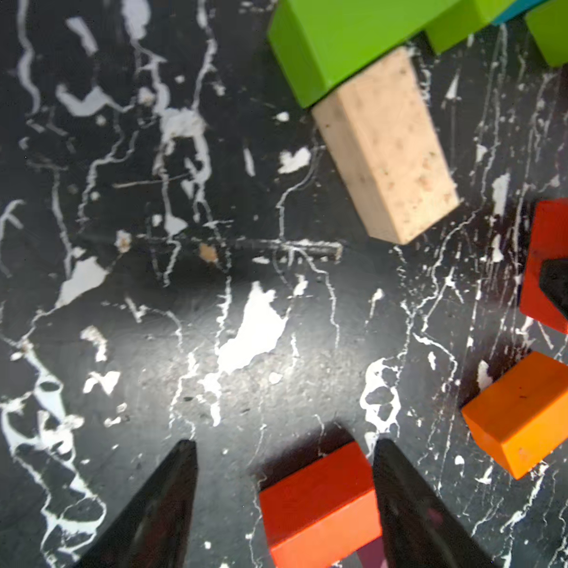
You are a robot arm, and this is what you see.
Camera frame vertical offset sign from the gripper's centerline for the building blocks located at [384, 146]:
Up.
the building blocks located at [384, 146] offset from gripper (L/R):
Right: 0.03m.
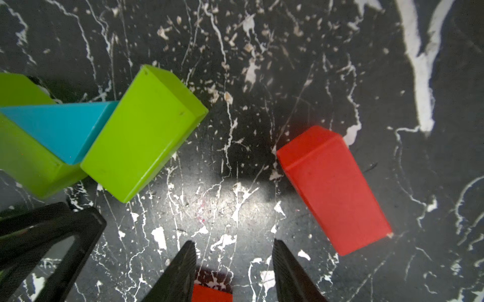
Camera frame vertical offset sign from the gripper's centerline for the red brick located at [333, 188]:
Up.
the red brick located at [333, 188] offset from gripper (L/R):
Right: 0.05m.
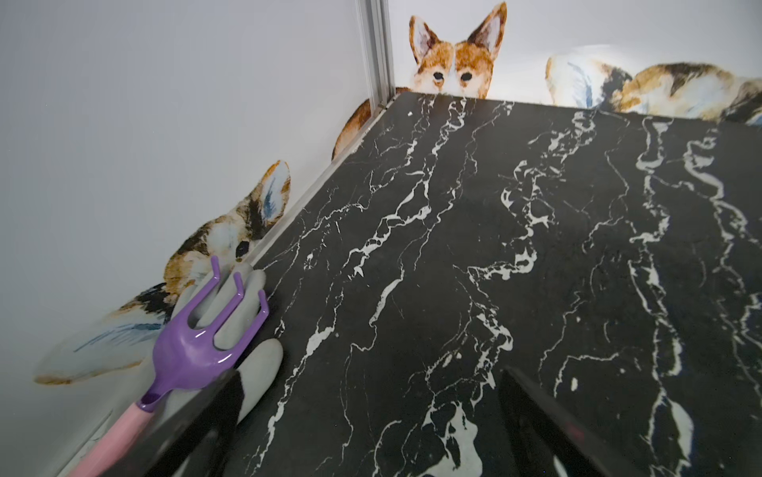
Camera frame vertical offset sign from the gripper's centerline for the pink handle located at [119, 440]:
Down.
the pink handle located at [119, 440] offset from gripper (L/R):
Left: 0.17m.
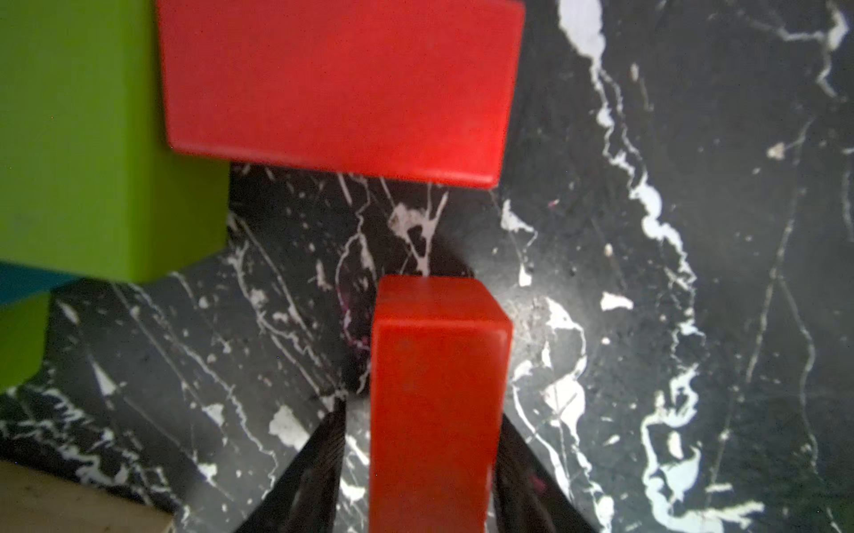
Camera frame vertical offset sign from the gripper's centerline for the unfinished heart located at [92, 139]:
Up.
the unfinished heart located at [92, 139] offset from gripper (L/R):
Left: 0.05m.
